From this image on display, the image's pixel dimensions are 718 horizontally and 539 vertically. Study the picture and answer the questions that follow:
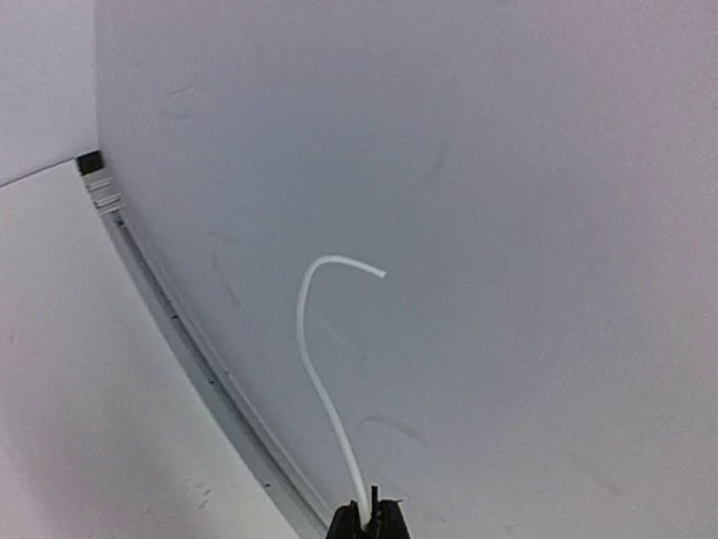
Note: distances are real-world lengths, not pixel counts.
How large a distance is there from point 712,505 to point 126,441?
41.2cm

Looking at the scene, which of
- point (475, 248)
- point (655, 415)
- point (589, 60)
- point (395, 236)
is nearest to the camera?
point (589, 60)

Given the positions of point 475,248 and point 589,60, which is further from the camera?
point 475,248

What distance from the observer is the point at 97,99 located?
47.9 cm

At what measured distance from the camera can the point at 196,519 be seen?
355 millimetres

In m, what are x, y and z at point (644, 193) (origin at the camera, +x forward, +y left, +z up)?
(0.127, -0.083, 0.022)

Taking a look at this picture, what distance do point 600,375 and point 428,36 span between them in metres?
0.137

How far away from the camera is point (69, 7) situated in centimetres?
37.7

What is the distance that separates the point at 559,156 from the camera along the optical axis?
0.470 feet

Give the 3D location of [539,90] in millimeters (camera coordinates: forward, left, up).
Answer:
(139, -56, 56)

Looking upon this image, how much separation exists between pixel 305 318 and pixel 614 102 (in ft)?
0.722

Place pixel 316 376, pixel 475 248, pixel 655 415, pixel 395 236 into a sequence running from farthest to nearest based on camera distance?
pixel 316 376
pixel 395 236
pixel 475 248
pixel 655 415

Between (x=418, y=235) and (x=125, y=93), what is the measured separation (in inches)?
13.70

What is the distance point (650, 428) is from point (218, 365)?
0.377m

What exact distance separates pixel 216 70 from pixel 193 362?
10.71 inches

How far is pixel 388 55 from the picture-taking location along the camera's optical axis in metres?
0.177

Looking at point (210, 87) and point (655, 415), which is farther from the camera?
point (210, 87)

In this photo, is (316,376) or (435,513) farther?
(316,376)

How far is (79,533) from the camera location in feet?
1.030

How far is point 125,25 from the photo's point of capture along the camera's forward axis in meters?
0.353

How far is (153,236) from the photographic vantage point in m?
0.477

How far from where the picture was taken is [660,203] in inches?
4.88

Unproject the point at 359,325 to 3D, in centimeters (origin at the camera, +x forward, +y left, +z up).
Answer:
(25.9, 0.0, -3.0)
